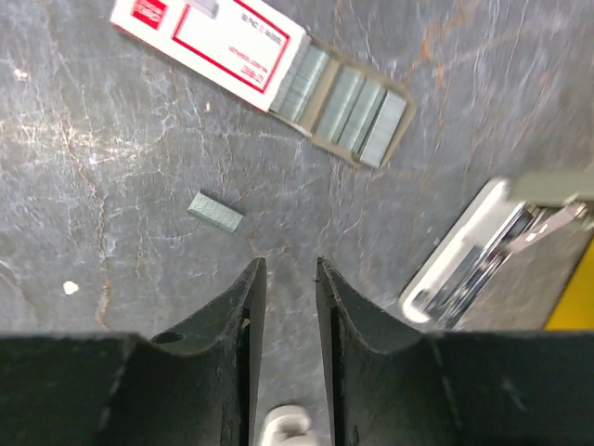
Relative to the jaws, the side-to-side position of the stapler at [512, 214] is 4.9in right.
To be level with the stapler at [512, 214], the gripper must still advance 2.0in.
